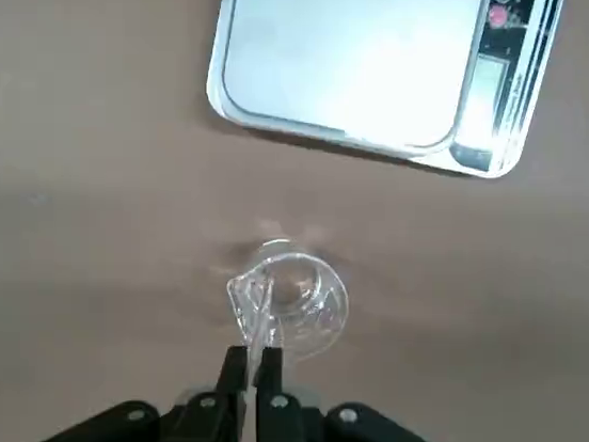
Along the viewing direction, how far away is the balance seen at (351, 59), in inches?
About 9.4 inches.
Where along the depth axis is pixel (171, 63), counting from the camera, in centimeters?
About 26.3 centimeters.
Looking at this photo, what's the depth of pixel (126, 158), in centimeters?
About 26.6 centimeters.
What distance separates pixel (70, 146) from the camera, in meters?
About 0.262 meters.
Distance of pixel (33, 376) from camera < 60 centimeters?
Yes.
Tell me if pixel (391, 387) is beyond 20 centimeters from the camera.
Yes.
